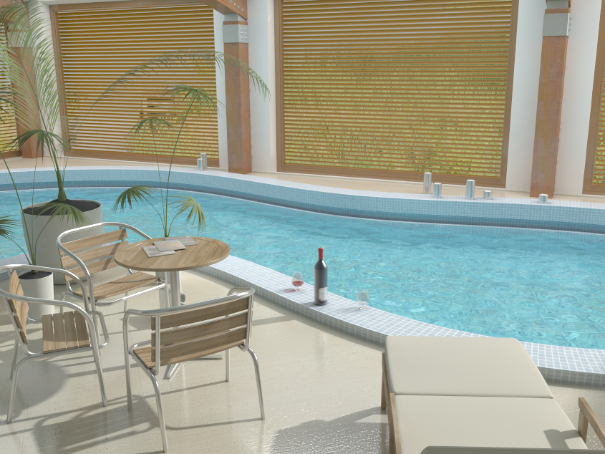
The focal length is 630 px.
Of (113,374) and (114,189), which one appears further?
(114,189)

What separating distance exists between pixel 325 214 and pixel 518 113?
123 inches

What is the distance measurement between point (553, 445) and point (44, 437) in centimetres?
244

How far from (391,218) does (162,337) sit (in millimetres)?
6059

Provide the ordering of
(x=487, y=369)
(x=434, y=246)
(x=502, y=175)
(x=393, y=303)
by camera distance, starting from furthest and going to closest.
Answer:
(x=502, y=175), (x=434, y=246), (x=393, y=303), (x=487, y=369)

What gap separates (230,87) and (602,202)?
605 cm

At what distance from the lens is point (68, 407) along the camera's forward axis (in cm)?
353

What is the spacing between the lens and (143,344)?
3.51 metres

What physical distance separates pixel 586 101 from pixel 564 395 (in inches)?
245

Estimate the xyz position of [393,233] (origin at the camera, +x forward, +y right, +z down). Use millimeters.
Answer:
(8111, 1164, 78)

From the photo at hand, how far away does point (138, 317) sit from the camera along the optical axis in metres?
4.78

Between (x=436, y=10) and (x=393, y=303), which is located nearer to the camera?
(x=393, y=303)

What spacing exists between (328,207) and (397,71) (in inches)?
106

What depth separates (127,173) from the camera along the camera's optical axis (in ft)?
36.7

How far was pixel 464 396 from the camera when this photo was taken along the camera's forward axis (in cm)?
276

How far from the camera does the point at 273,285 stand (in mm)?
5215

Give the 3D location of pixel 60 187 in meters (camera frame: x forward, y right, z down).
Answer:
(5.47, -2.07, -0.33)

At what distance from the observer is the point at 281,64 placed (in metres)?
10.8

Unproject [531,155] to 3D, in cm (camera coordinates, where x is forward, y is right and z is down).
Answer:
(914, 332, -103)

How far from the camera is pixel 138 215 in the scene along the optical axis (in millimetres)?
9154

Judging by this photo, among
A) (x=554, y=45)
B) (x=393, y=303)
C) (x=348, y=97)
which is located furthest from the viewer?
(x=348, y=97)

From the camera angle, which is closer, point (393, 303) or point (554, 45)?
point (393, 303)

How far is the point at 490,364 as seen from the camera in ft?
9.86
